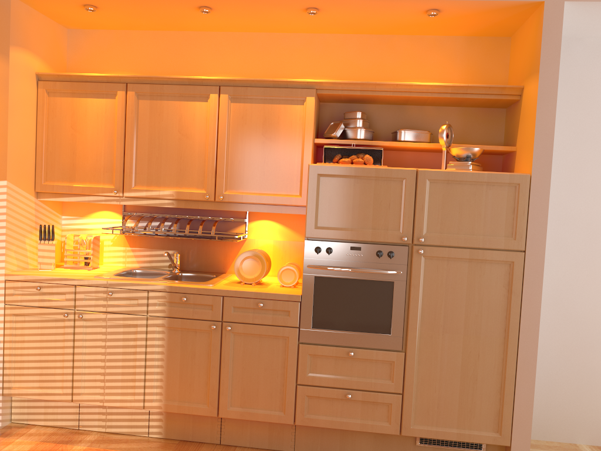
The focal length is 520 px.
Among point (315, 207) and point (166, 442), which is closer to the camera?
point (315, 207)

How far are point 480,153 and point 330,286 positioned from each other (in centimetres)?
112

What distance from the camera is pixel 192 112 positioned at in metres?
3.25

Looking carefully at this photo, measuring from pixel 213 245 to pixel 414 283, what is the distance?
56.6 inches

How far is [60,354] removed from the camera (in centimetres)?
313

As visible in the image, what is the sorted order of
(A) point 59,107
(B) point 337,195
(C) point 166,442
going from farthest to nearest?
1. (A) point 59,107
2. (C) point 166,442
3. (B) point 337,195

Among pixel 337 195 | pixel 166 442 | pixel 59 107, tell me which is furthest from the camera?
pixel 59 107

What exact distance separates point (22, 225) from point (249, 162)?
1.49 m

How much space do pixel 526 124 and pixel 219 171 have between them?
181 cm

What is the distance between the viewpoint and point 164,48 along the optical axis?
3.58 meters

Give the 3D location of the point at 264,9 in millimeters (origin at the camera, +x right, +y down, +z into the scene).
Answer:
(-212, -1271, 3058)

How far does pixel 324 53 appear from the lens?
3.46 metres

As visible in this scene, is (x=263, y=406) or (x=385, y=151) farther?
(x=385, y=151)

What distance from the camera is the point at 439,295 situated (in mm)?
2868

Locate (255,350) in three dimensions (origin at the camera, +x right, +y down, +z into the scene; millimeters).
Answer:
(-262, 718, 2998)

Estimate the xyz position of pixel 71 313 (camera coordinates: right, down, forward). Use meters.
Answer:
(-1.37, 0.52, 3.10)

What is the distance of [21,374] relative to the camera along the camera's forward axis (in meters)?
3.17

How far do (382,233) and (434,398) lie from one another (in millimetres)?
963

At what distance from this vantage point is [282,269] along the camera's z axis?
3.20 metres

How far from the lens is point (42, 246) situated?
3342 mm

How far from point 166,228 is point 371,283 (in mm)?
1548

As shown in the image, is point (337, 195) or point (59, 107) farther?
point (59, 107)

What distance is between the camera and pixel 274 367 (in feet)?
9.81
